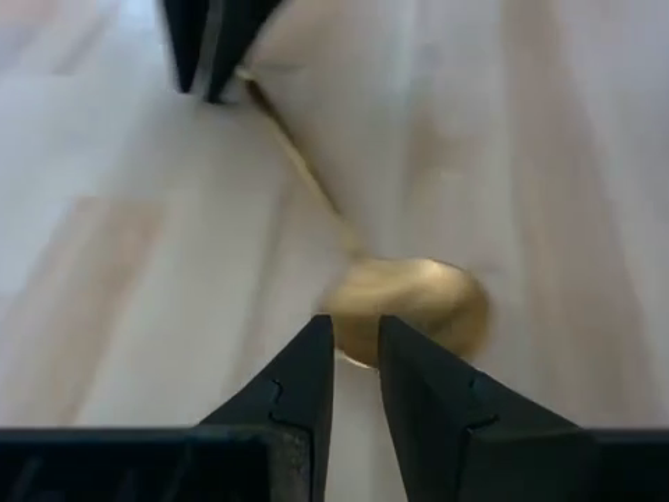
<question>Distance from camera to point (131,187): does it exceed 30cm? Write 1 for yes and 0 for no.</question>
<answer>0</answer>
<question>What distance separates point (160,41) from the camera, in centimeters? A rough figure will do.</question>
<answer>25cm</answer>
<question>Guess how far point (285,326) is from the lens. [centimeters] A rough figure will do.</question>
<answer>15cm</answer>
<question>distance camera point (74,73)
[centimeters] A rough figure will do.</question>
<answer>23cm</answer>
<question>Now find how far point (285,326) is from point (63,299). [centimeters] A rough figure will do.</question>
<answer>8cm</answer>
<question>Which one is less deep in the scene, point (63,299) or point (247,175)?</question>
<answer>point (63,299)</answer>
